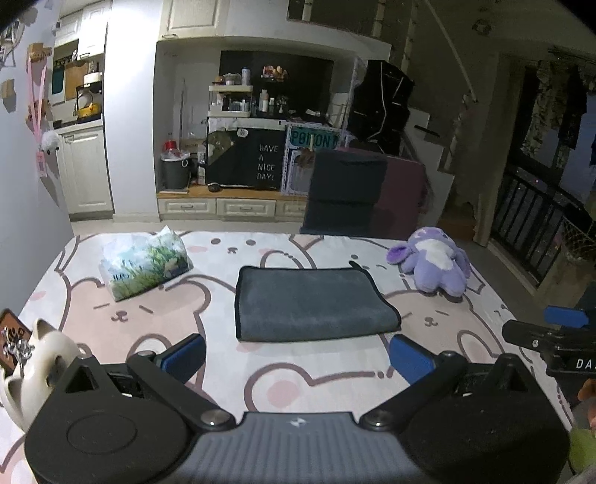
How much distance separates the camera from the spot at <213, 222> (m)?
2.201
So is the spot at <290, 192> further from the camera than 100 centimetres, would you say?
Yes.
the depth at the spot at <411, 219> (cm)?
221.7
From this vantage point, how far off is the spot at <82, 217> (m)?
1.975
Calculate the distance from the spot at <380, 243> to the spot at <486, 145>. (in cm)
271.1
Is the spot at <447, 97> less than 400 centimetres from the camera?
Yes.
